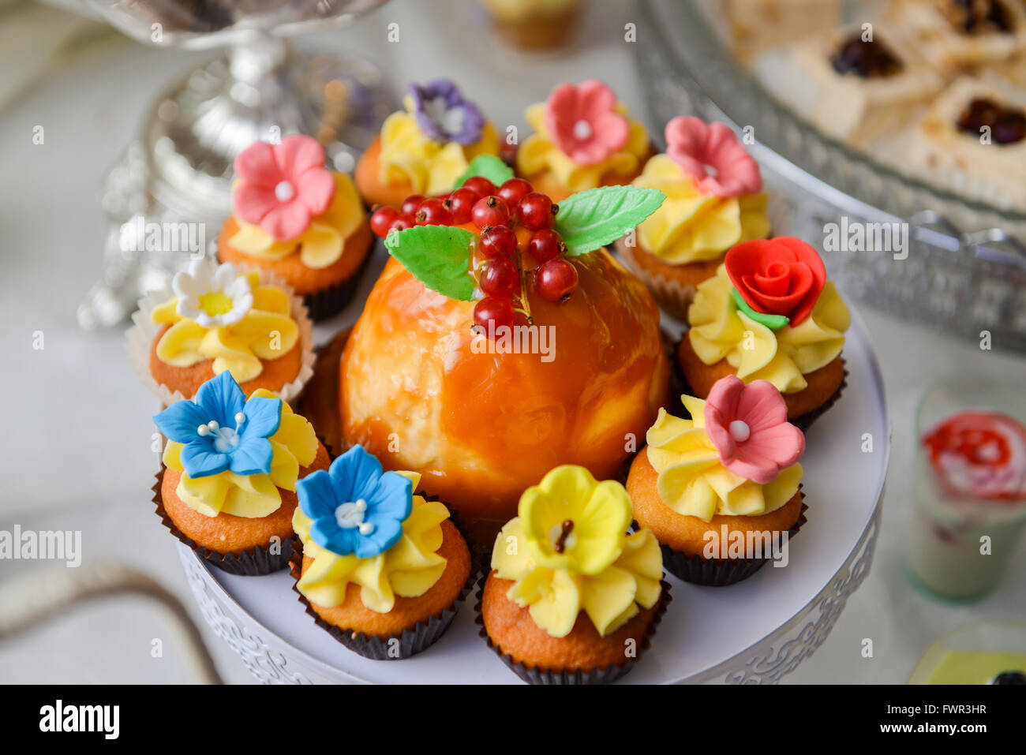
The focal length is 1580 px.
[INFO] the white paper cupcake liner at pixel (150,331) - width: 7.3 centimetres
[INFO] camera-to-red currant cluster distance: 53.3 centimetres
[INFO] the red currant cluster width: 5.2 centimetres
